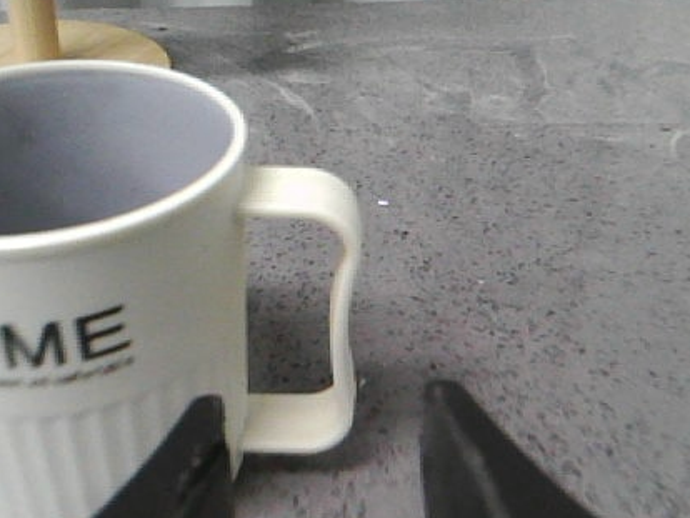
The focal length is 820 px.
Give me the range from the camera to point column 237, row 240. Give it in m. Number only. 0.172
Give me the range from the camera to point column 262, row 462. Give it in m. Number only. 0.225
Give me the range from the camera to point column 362, row 297. Give it in m. Number only. 0.285
Give me the range from the camera to point column 95, row 323. Give it in m. Number only. 0.149
Give me the range from the camera to point column 20, row 189. Give it in m. Number only. 0.206
Give me the range from the camera to point column 592, row 115. Give it in m. Number only. 0.408
Roughly how far is point column 237, row 240 from point column 592, row 115 in the actual scene in m? Number only. 0.285
